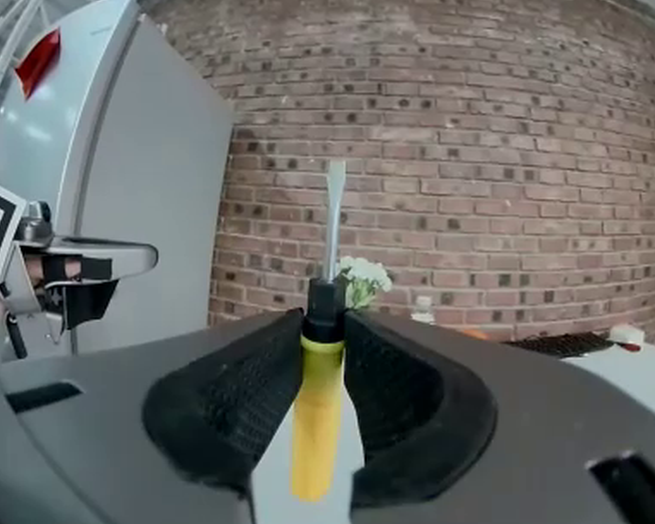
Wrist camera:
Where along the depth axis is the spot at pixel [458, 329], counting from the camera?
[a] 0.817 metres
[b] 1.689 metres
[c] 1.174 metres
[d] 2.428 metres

a

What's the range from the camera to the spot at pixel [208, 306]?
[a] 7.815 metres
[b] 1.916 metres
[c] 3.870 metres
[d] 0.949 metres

d

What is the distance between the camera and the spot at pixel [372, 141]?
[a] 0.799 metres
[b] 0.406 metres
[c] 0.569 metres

a

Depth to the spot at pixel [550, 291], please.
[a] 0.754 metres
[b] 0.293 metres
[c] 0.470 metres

a

